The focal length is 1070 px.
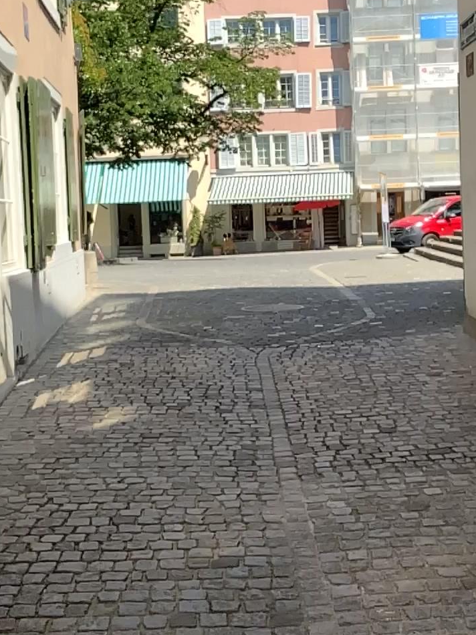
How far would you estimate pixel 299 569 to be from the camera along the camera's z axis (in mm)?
3898

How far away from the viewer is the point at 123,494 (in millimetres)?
4855

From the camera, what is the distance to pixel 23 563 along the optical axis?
157 inches

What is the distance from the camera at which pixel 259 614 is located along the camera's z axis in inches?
138

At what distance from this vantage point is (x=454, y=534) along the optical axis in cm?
413
